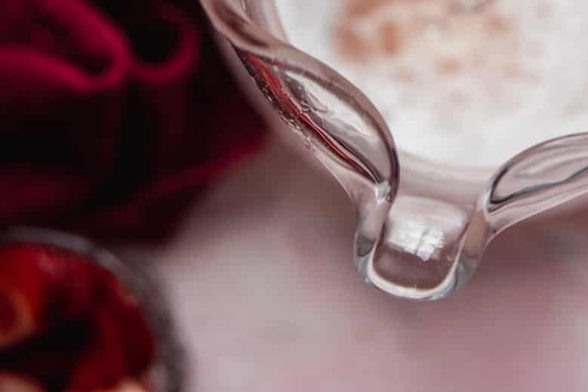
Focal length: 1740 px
1. How wide should I open the fingers to get around the pitcher spout? (in cm) Tell me briefly.
About 2.3 centimeters, judging by the image.
2. Estimate how far from the lens the pitcher spout is. (in cm) Tell me briefly.
It's 29.2 centimeters away.
